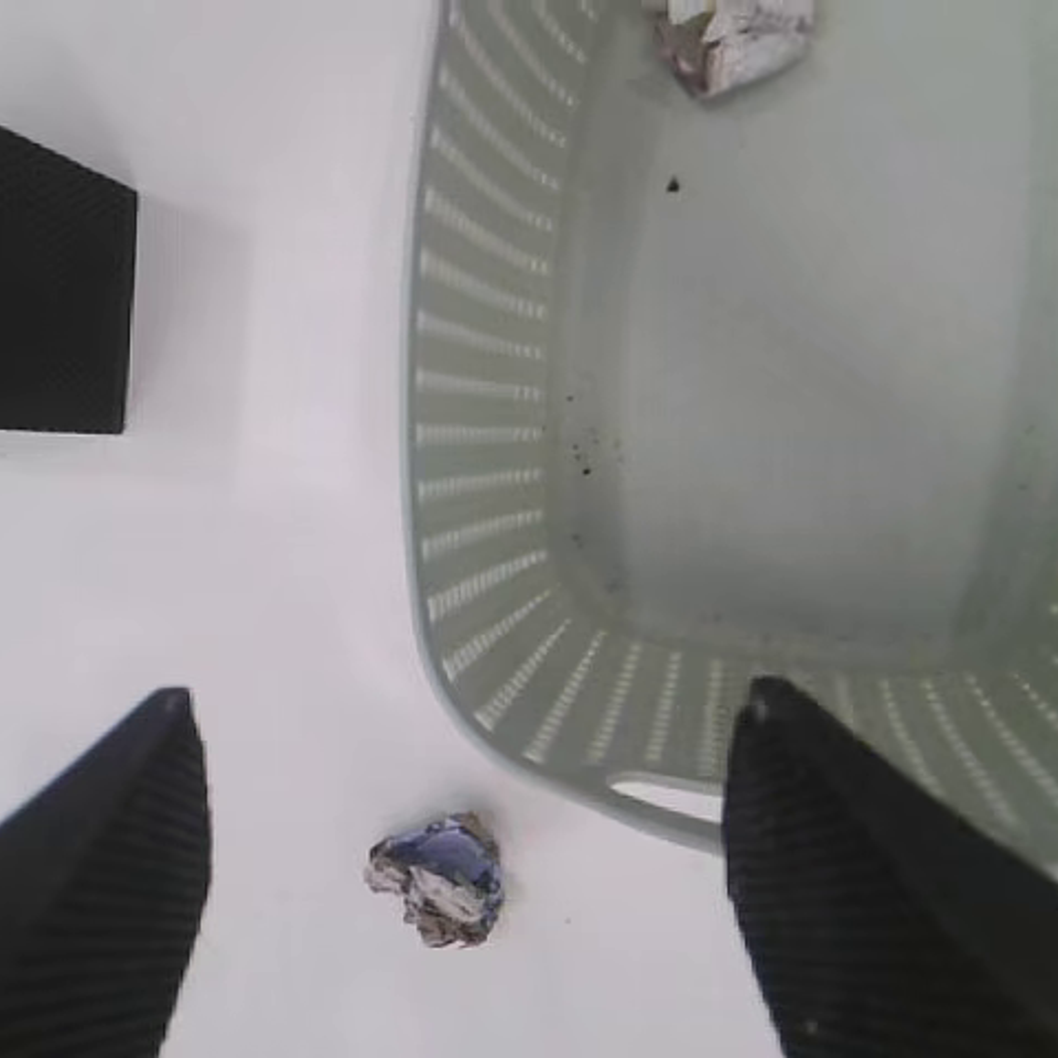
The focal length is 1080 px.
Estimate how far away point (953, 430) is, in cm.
26.4
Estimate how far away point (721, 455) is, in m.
0.277
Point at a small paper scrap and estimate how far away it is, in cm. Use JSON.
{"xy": [444, 871], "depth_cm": 27.9}
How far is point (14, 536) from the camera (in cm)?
32.6
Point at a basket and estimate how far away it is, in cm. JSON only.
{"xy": [790, 373], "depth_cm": 27.2}
